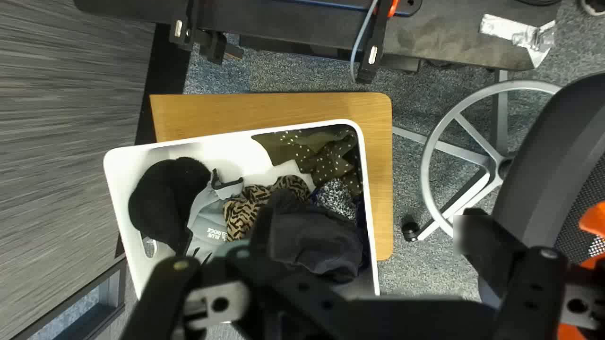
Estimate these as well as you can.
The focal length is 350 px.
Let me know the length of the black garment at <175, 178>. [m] roughly 0.146 m
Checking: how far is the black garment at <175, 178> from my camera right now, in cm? roughly 59.8 cm
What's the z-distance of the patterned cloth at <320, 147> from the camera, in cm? roughly 55.7 cm
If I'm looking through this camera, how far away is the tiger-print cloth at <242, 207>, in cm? roughly 60.6 cm
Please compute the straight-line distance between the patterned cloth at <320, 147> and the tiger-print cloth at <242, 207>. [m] roughly 0.174 m
